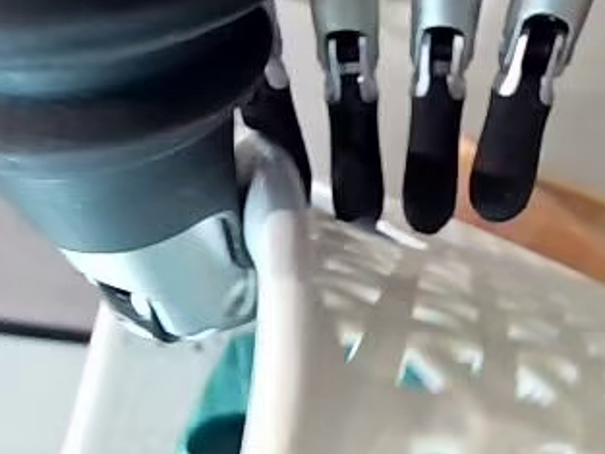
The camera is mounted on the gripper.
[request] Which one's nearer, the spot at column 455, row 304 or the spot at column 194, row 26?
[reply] the spot at column 194, row 26
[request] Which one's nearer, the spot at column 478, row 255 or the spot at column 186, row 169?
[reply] the spot at column 186, row 169
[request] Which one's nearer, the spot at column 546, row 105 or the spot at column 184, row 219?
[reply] the spot at column 184, row 219
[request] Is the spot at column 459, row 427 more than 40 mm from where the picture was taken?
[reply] yes
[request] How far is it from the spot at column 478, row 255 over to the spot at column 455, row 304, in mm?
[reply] 32 mm
